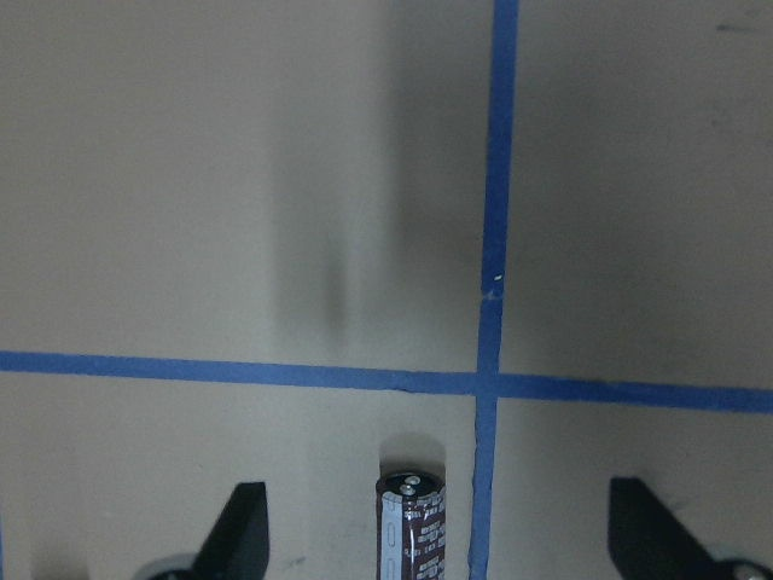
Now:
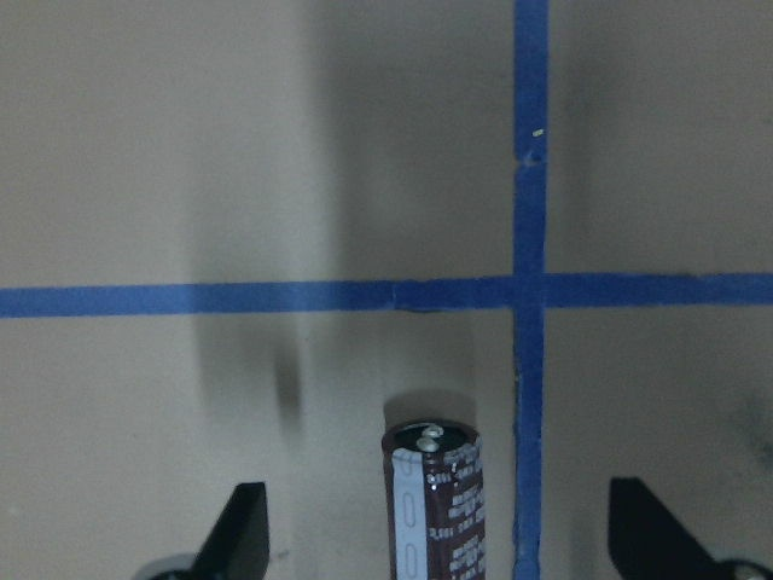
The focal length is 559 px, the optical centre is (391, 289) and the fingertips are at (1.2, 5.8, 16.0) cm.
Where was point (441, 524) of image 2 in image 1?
[412, 546]
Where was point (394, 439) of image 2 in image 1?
[384, 483]
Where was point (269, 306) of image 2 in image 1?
[305, 382]
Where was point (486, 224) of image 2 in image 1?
[459, 336]
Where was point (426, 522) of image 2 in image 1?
[402, 544]
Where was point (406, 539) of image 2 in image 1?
[388, 555]
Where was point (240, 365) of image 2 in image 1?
[281, 422]
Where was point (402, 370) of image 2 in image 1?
[395, 433]
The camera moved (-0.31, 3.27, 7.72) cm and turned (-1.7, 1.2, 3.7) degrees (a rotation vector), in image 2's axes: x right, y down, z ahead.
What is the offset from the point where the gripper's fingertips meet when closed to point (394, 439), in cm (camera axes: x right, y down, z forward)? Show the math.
In image 1: (384, 483)
Lens distortion: small
With the camera's turn undone = (384, 483) rotated by (1.7, -1.2, -3.7) degrees = (384, 465)
Shift in y = 465 - 439 = 26 px
Pixels from centre = 465 - 289 = 176 px
Depth = (focal length * move down - pixels from centre * move ahead) / shift = (559 * 3.27 - 176 * 7.72) / 26 = (1827.93 - 1358.72) / 26 = 469.21 / 26 = 18.0 cm
Right of the camera = (x - centre x) * depth / focal length = (394 - 391) * 18.0 / 559 = 0.1 cm
Down from the camera = (y - centre y) * depth / focal length = (439 - 289) * 18.0 / 559 = 4.8 cm
From the fingertips = (right, down, depth) - fingertips = (0.1, 4.8, 18.0) - (1.2, 5.8, 16.0) = (-1.1, -1.0, 2.0) cm
Is that point where the fingertips would close? no
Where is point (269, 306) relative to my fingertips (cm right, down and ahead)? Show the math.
In image 1: (305, 382)
Lens distortion: small
With the camera's turn undone = (305, 382) rotated by (1.7, -1.2, -3.7) degrees = (299, 371)
Shift in y = 371 - 306 = 65 px
Pixels from centre = 371 - 289 = 82 px
Depth = (focal length * move down - pixels from centre * move ahead) / shift = (559 * 3.27 - 82 * 7.72) / 65 = (1827.93 - 633.04) / 65 = 1194.89 / 65 = 18.4 cm
Right of the camera = (x - centre x) * depth / focal length = (269 - 391) * 18.4 / 559 = -4.0 cm
Down from the camera = (y - centre y) * depth / focal length = (306 - 289) * 18.4 / 559 = 0.6 cm
From the fingertips = (right, down, depth) - fingertips = (-4.0, 0.6, 18.4) - (1.2, 5.8, 16.0) = (-5.2, -5.2, 2.4) cm
Is that point where the fingertips would close? no
